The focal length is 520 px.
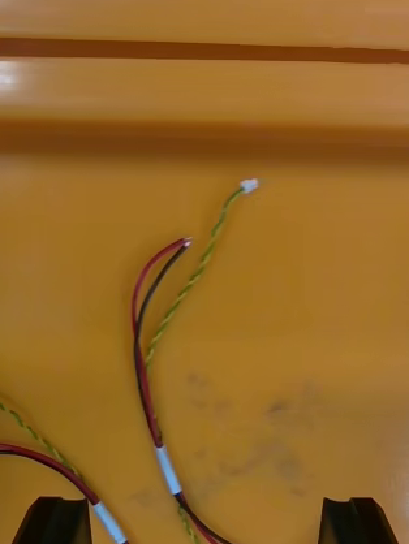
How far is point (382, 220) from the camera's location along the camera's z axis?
197 mm

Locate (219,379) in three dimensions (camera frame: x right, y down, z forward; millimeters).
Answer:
(6, 45, 216)

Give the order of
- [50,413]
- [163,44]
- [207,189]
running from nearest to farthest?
1. [163,44]
2. [207,189]
3. [50,413]

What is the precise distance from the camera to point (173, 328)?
8.28 inches

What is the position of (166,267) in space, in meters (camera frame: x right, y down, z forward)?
(-0.015, -0.002, 0.201)

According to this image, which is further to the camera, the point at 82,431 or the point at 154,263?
the point at 82,431

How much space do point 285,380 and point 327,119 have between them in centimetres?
12.2

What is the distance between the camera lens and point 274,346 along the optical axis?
0.212 m

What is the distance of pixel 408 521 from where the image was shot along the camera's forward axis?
23.2cm

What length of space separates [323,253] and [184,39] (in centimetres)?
10.5

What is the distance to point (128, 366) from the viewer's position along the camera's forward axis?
0.215 m

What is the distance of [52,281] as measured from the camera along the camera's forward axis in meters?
0.206

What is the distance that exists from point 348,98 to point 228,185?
75mm

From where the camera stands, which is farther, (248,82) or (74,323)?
(74,323)

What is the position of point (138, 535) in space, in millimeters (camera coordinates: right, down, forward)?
(-30, 121, 236)

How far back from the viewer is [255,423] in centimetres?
22.1

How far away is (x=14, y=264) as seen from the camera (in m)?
0.205

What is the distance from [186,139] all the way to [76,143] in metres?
0.042

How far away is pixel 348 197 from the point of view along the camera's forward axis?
0.195 meters

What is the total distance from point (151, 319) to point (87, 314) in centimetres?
2.6

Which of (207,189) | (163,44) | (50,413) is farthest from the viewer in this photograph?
(50,413)

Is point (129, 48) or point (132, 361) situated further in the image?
point (132, 361)
